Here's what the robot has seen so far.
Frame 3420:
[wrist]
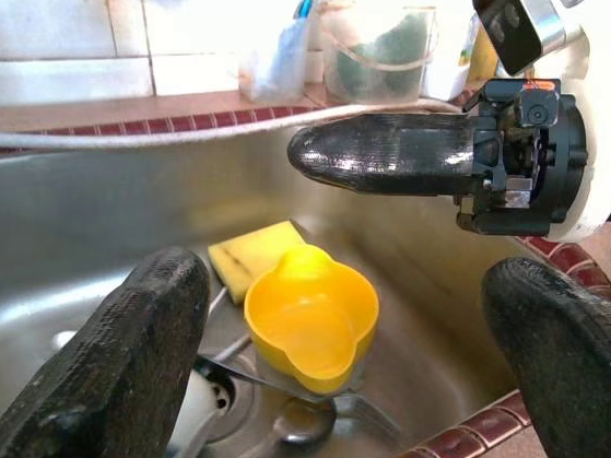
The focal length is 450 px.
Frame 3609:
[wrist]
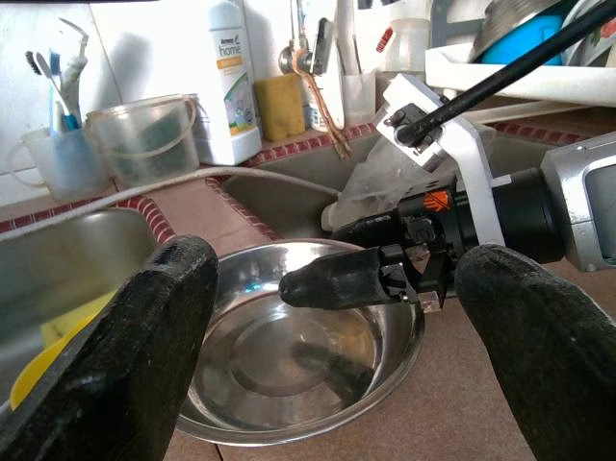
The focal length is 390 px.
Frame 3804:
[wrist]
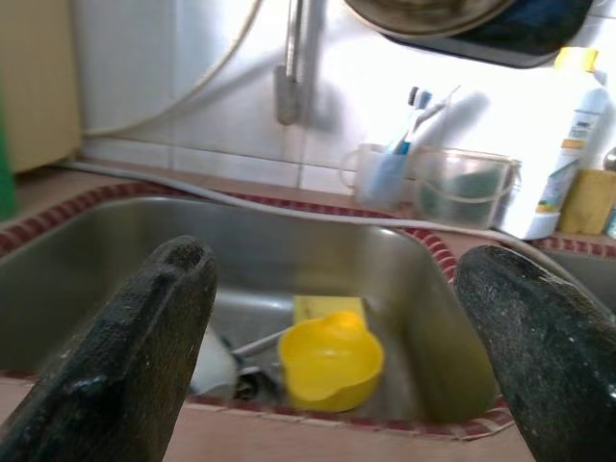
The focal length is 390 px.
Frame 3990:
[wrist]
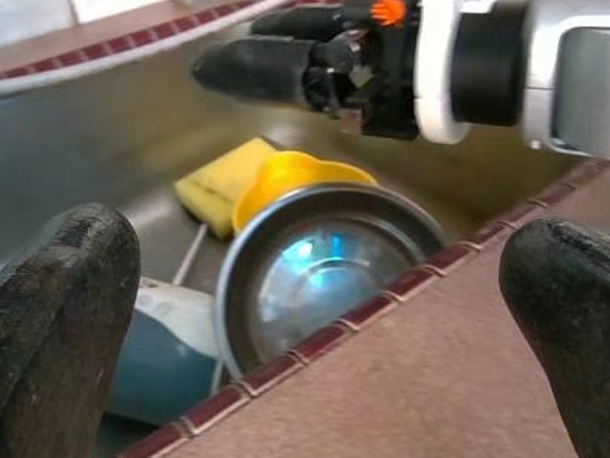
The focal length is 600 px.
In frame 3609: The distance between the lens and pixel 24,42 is 43.3 cm.
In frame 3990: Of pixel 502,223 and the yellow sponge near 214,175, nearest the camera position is pixel 502,223.
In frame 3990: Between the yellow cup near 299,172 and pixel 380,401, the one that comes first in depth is pixel 380,401.
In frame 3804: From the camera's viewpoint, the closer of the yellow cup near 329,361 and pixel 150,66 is the yellow cup near 329,361.
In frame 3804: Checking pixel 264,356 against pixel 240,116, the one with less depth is pixel 264,356.
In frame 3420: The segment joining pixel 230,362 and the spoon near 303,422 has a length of 8.4 cm.
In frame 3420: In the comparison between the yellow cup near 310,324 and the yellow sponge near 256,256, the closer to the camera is the yellow cup.
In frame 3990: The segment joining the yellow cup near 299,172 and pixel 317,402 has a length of 29.7 cm.
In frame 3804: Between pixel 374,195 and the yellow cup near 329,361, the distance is 22.0 cm.
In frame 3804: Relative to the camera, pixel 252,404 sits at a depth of 19.8 cm.
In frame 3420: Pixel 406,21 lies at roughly 39.8 cm from the camera.
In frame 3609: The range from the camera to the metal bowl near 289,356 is 20.9 cm.
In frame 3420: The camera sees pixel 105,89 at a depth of 41.1 cm.
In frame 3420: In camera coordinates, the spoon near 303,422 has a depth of 31.9 cm.
